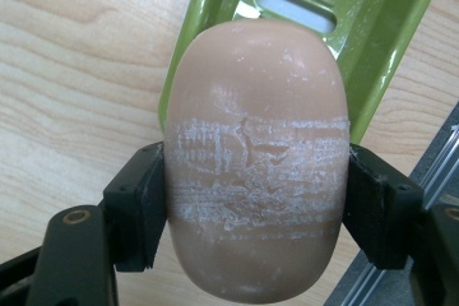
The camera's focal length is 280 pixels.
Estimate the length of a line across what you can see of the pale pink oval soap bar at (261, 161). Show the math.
Real size ≈ 5.2 cm
Endpoints: (166, 161), (348, 161)
Size in pixels = 348 − 166 = 182 px
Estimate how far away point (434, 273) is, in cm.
6.2
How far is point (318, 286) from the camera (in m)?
0.196
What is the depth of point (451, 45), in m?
0.157
